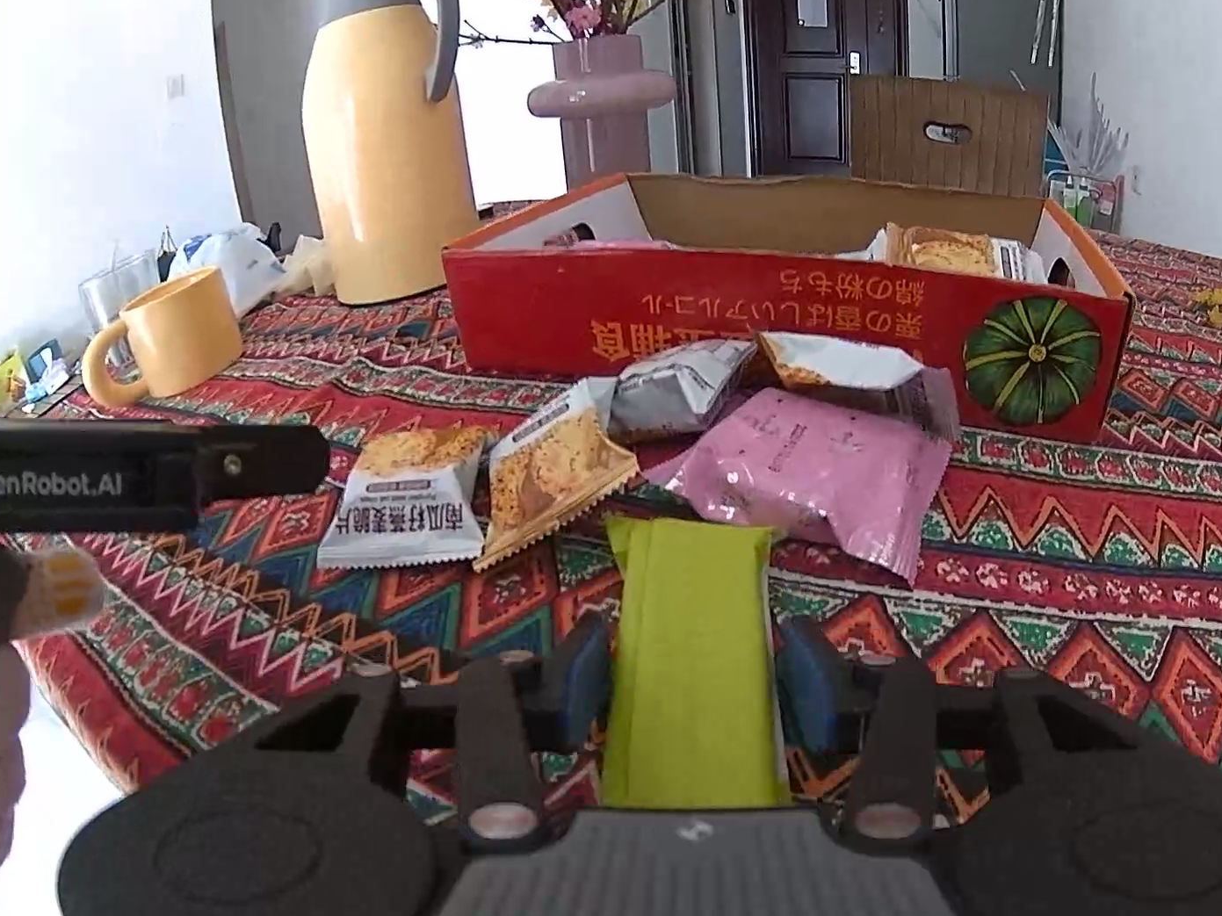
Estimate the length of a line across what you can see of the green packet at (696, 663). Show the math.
Actual span ≈ 3.0 cm
Edges: (615, 662), (772, 665)
Span in pixels = √((772 − 615)² + (665 − 662)²) = 157 px
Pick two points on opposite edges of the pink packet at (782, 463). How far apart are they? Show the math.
Actual span ≈ 8.0 cm
Edges: (701, 438), (927, 508)
Span in pixels = √((927 − 701)² + (508 − 438)²) = 237 px
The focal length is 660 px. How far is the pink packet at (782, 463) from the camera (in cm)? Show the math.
Distance = focal length × actual span ÷ span in pixels = 660 × 8.0 ÷ 237 = 22.3 cm
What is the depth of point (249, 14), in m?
2.392
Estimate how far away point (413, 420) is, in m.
0.300
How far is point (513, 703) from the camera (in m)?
0.080
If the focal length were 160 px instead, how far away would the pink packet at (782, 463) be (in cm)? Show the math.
Distance = focal length × actual span ÷ span in pixels = 160 × 8.0 ÷ 237 = 5.4 cm
